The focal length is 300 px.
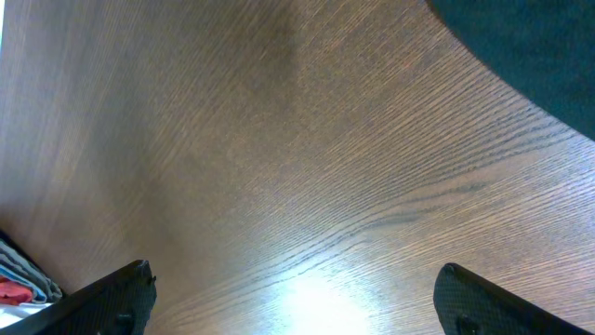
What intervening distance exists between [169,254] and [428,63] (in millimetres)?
372

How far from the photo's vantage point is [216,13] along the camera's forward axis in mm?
230

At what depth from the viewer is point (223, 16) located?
8.98 inches

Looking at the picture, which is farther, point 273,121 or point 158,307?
point 158,307

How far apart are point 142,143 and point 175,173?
4.9cm

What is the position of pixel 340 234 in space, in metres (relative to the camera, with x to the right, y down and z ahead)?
(0.041, 0.060, 0.268)

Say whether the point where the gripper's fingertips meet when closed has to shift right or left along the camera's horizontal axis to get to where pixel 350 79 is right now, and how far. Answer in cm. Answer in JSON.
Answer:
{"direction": "right", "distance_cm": 3.9}

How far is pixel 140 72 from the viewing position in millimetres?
286

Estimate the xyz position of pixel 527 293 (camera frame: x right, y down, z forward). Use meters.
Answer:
(0.172, 0.094, 0.221)

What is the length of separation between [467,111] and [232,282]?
309mm

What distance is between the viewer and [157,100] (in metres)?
0.292

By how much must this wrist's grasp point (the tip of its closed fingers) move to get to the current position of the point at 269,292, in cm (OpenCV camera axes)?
(-2.9, 11.0, 25.0)

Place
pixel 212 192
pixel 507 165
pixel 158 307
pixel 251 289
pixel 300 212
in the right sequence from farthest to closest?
pixel 158 307 > pixel 251 289 > pixel 212 192 > pixel 300 212 > pixel 507 165

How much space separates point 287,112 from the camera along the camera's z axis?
9.41 inches

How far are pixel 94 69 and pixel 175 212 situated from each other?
0.574 ft

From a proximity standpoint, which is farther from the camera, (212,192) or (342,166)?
(212,192)

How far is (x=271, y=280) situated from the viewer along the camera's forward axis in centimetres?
33.4

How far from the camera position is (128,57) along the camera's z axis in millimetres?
285

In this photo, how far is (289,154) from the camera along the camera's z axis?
0.255 metres

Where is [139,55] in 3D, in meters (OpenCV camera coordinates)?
(-0.144, -0.103, 0.278)

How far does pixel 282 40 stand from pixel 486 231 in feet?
0.658

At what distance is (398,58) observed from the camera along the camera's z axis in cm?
19.1

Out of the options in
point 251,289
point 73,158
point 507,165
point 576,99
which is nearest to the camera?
point 576,99

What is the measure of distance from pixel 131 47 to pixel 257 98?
137 millimetres

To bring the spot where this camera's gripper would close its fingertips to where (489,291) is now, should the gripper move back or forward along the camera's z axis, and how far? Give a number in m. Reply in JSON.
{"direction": "back", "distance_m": 0.023}

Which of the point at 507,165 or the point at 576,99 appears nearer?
the point at 576,99

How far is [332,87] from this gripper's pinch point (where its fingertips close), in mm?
155
